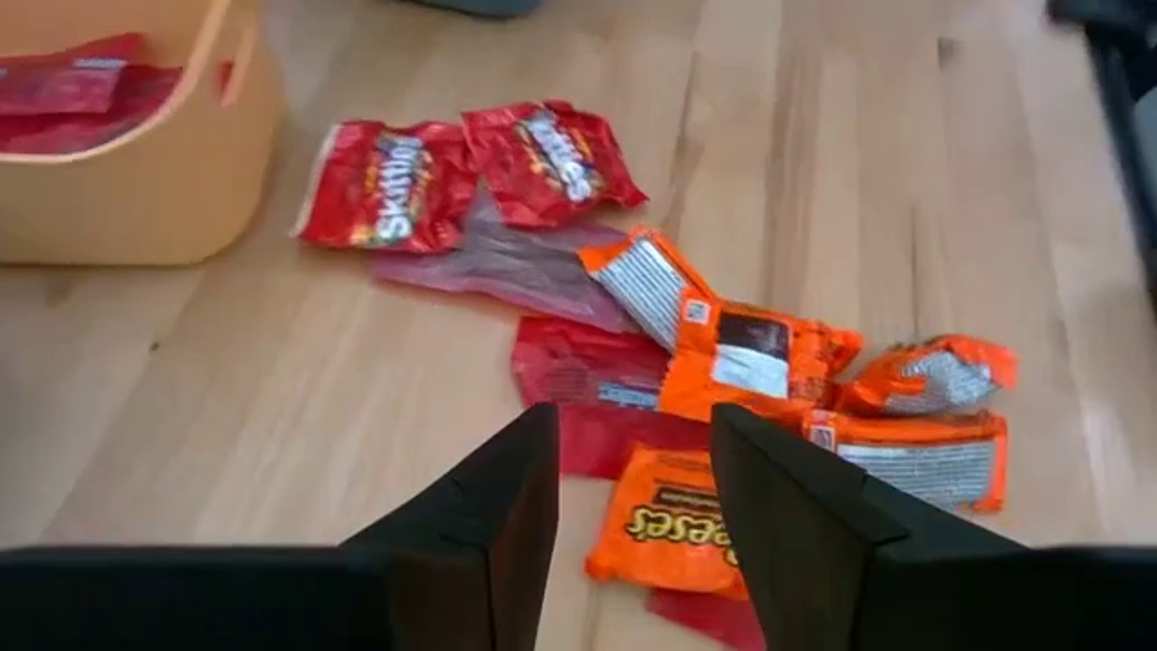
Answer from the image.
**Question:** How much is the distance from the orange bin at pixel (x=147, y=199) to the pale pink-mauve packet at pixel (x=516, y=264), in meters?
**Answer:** approximately 0.134m

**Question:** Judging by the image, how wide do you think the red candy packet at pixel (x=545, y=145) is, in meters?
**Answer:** approximately 0.067m

